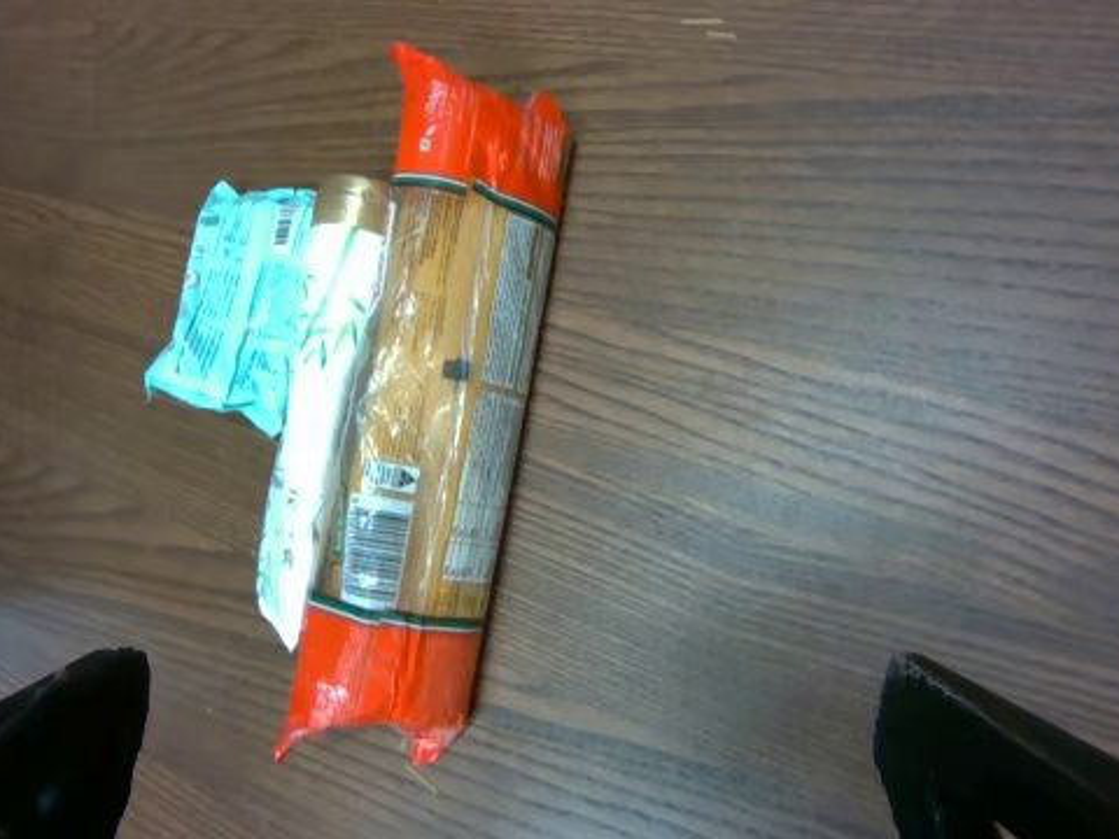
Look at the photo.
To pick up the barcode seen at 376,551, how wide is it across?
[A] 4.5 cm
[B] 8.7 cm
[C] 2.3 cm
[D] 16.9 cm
C
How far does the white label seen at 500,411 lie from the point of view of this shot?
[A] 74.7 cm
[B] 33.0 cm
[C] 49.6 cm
B
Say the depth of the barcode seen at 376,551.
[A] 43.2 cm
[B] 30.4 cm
B
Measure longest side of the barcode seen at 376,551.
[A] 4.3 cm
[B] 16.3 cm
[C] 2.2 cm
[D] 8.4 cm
A
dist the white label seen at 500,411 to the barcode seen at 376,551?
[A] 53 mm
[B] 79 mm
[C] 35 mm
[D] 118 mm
B
